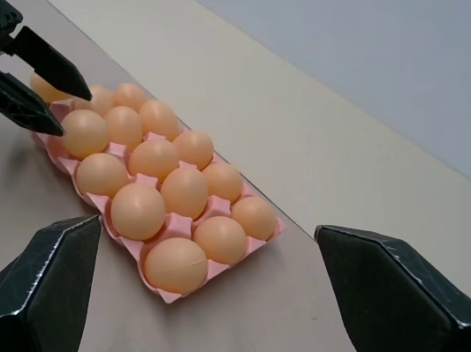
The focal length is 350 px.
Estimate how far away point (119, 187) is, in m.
0.269
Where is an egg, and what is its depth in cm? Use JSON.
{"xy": [175, 266], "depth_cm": 22.9}
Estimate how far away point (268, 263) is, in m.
0.309
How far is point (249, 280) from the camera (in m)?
0.289
